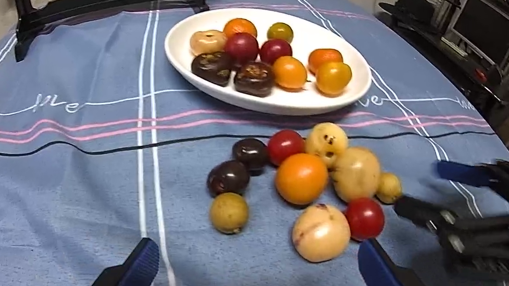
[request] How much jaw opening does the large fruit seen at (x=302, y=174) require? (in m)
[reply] approx. 0.039 meters
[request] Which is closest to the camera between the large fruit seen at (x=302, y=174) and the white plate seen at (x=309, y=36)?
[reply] the large fruit
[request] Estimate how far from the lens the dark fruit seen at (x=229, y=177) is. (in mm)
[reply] approx. 186 millimeters
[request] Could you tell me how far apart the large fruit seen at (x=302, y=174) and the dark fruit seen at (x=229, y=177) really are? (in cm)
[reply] approx. 5.1 centimeters
